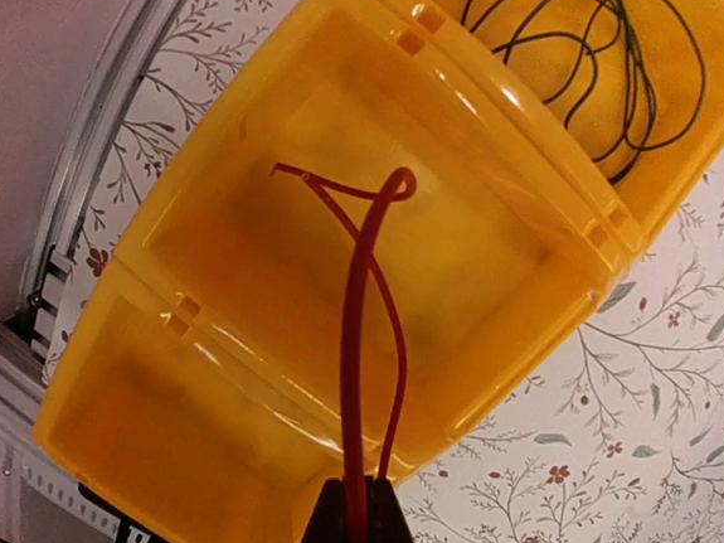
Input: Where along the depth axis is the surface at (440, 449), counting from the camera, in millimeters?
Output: It's roughly 180 millimeters from the lens.
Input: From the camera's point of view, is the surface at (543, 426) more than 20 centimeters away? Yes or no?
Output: Yes
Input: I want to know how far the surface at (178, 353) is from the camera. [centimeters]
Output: 22.7 centimeters from the camera.
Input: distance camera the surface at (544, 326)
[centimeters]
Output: The surface at (544, 326) sits about 18.1 centimeters away.
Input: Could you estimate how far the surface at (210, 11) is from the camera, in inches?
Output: 7.0 inches or so.
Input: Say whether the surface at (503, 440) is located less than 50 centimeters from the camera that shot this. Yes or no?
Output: Yes
